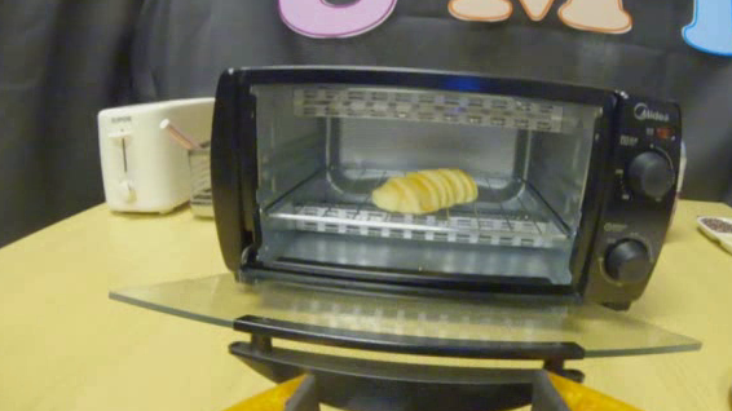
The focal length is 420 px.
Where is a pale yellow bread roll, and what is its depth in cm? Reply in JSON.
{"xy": [432, 189], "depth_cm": 36.6}
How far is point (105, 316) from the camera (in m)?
0.272
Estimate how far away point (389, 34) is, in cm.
72.2
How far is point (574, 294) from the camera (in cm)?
32.1
